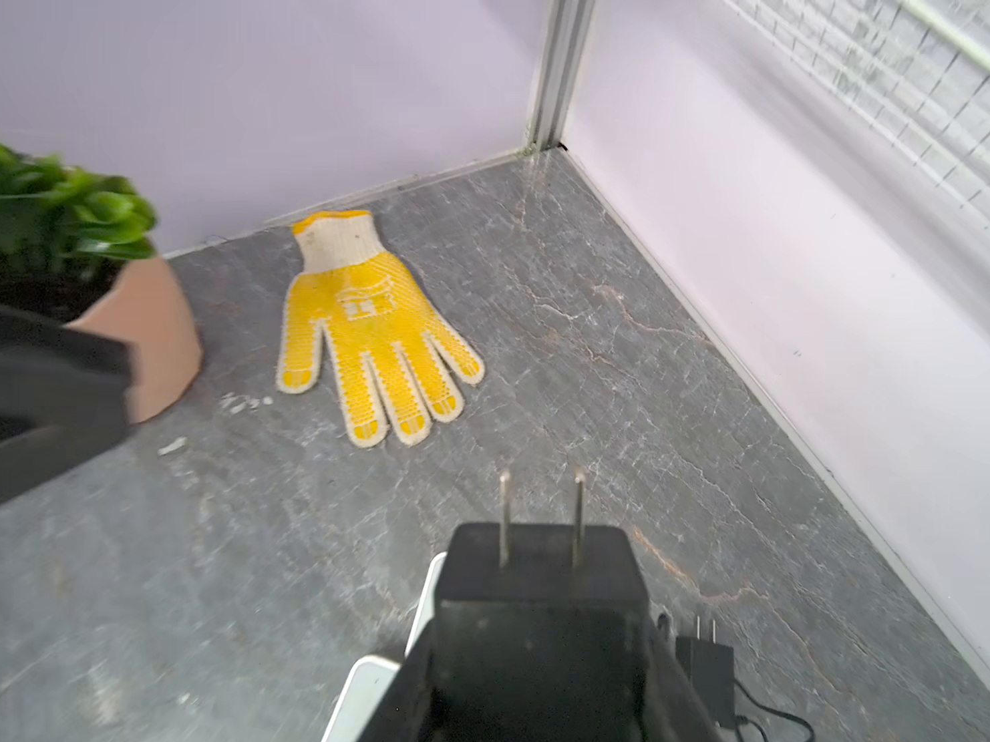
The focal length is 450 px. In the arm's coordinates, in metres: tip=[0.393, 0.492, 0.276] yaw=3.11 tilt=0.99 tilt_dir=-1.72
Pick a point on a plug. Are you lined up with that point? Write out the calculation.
Plug: at (706, 660)
Spot straight below the gripper: (527, 642)
Error right in the image ≈ 0.172 m
Error up in the image ≈ -0.006 m
Image right, in the arm's axes = (cos(yaw), sin(yaw)) = (cos(3.11), sin(3.11)) = (-1.000, 0.032)
Image up, in the arm's axes = (-sin(yaw), cos(yaw)) = (-0.032, -1.000)
Move = error right × image right + error up × image up = 0.172 × (-1.000, 0.032) + (-0.006) × (-0.032, -1.000) = (-0.172, 0.012) m
Target = tip + move = (0.393, 0.492) + (-0.172, 0.012) = (0.221, 0.504) m
Length of the move = √((-0.172)² + 0.012²) = 0.172 m
Lined up (within 0.02 m)? 0.172 ≥ 0.02, so no
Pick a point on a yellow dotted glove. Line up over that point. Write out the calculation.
Yellow dotted glove: at (359, 304)
Spot straight below the gripper: (527, 642)
Error right in the image ≈ -0.111 m
Error up in the image ≈ 0.262 m
Image right, in the arm's axes = (cos(yaw), sin(yaw)) = (cos(3.11), sin(3.11)) = (-1.000, 0.032)
Image up, in the arm's axes = (-sin(yaw), cos(yaw)) = (-0.032, -1.000)
Move = error right × image right + error up × image up = -0.111 × (-1.000, 0.032) + 0.262 × (-0.032, -1.000) = (0.103, -0.266) m
Target = tip + move = (0.393, 0.492) + (0.103, -0.266) = (0.496, 0.226) m
Length of the move = √(0.103² + (-0.266)²) = 0.285 m
Lined up already (within 0.02 m)? 0.285 ≥ 0.02, so no
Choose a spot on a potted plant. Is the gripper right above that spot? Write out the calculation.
Potted plant: at (15, 229)
Spot straight below the gripper: (527, 642)
Error right in the image ≈ -0.249 m
Error up in the image ≈ 0.177 m
Image right, in the arm's axes = (cos(yaw), sin(yaw)) = (cos(3.11), sin(3.11)) = (-1.000, 0.032)
Image up, in the arm's axes = (-sin(yaw), cos(yaw)) = (-0.032, -1.000)
Move = error right × image right + error up × image up = -0.249 × (-1.000, 0.032) + 0.177 × (-0.032, -1.000) = (0.243, -0.185) m
Target = tip + move = (0.393, 0.492) + (0.243, -0.185) = (0.636, 0.307) m
Length of the move = √(0.243² + (-0.185)²) = 0.305 m
Lined up (within 0.02 m)? 0.305 ≥ 0.02, so no
